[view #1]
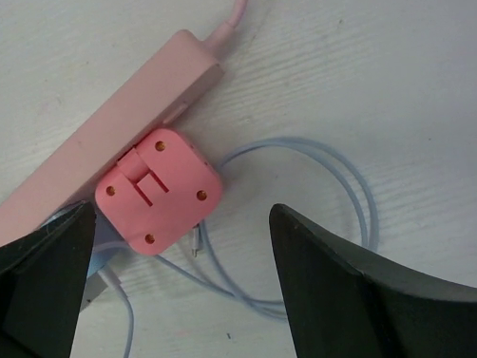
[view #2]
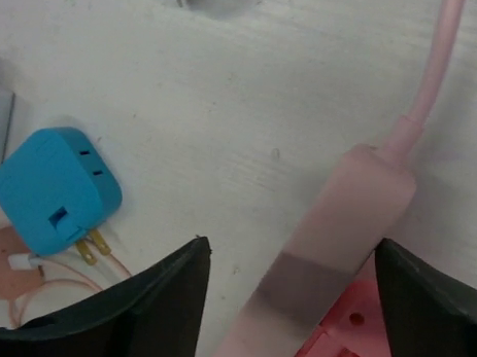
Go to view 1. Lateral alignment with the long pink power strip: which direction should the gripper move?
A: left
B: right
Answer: A
